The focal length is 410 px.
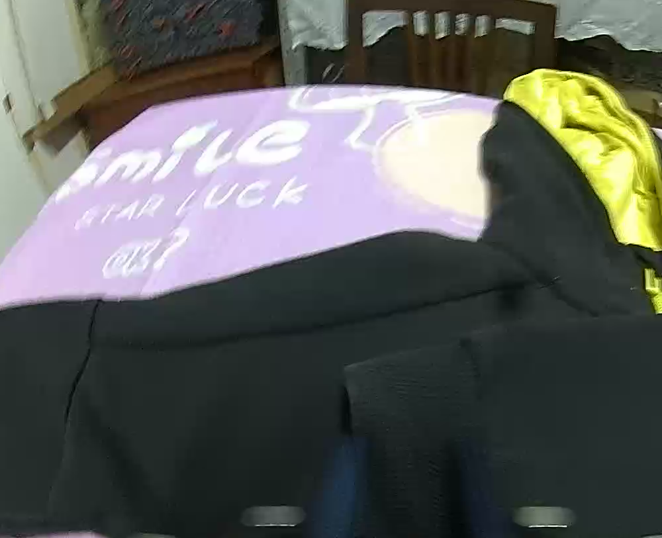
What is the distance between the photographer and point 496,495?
7.5 centimetres

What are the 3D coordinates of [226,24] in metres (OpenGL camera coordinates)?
(-0.299, 0.645, -0.906)

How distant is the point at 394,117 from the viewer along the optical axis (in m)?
0.308

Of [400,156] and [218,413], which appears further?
[400,156]

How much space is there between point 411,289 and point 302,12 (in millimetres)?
789

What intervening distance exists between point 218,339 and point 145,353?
0.032 meters

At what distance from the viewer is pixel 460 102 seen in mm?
324

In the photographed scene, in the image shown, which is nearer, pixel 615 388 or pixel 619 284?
pixel 615 388

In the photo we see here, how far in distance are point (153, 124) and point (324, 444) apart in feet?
1.213

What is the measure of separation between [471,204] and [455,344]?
117mm

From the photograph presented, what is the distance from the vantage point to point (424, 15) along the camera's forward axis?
0.543 metres

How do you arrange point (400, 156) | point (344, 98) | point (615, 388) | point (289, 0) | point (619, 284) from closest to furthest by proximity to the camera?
1. point (615, 388)
2. point (619, 284)
3. point (400, 156)
4. point (344, 98)
5. point (289, 0)

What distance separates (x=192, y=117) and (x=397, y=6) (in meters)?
0.366

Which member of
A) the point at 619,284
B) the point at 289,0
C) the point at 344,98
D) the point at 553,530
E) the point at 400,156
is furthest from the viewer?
the point at 289,0

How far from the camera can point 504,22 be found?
60.6 cm

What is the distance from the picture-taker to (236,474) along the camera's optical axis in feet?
0.382

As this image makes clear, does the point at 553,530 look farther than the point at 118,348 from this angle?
No

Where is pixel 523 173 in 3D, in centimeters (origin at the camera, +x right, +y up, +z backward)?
(10.4, 5.7, -20.5)

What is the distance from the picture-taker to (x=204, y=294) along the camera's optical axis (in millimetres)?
173

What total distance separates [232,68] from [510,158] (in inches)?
32.30

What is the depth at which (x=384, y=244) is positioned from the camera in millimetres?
176

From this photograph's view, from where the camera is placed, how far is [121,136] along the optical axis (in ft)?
1.207

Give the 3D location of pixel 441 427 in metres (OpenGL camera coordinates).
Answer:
(0.033, -0.048, -0.115)
